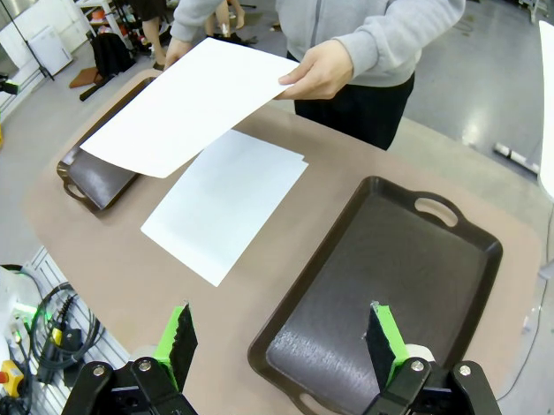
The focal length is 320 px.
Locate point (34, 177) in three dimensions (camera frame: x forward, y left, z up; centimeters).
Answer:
(215.5, 206.6, 28.1)

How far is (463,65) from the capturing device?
2026 millimetres

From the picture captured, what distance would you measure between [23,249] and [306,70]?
7.827 feet

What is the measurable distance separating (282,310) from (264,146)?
34.9 cm

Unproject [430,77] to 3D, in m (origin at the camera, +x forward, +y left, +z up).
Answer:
(1.977, -1.100, 0.947)

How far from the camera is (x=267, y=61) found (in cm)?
48.4

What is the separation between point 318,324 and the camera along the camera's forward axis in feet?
1.516

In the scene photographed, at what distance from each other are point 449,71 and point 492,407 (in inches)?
99.65

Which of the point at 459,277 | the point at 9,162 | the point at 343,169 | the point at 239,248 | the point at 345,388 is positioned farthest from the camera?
the point at 9,162

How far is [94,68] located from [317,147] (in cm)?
331.7

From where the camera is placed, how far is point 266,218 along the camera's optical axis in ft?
1.889

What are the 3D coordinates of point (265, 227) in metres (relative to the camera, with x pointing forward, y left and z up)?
(0.566, 0.020, -0.035)

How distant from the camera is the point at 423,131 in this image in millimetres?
1728

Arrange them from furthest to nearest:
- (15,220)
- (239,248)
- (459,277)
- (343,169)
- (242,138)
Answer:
(15,220), (242,138), (343,169), (239,248), (459,277)

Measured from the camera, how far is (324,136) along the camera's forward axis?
0.655 meters

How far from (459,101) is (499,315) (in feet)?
6.158

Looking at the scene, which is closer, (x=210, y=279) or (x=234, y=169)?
(x=210, y=279)

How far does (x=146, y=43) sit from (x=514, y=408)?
12.308 ft

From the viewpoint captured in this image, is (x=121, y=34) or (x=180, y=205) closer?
(x=180, y=205)

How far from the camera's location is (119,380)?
0.085m

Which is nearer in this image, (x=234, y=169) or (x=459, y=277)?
(x=459, y=277)

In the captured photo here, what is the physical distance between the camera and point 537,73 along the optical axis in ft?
6.325

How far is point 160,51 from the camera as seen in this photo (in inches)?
91.41
